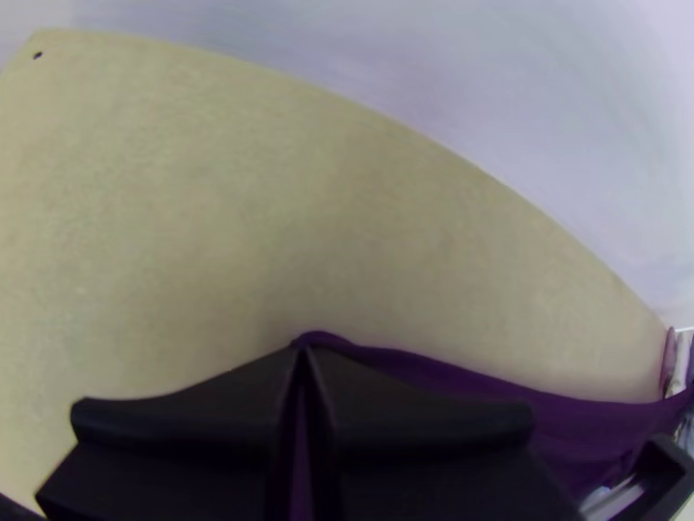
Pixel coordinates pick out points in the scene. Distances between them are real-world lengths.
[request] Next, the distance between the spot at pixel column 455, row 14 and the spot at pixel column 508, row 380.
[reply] 246 millimeters
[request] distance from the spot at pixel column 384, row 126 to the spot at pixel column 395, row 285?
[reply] 94 millimeters
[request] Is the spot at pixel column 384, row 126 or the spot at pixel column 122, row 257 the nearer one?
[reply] The spot at pixel column 122, row 257
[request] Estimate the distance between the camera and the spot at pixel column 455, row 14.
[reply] 175 millimeters
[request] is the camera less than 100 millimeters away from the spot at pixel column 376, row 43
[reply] No
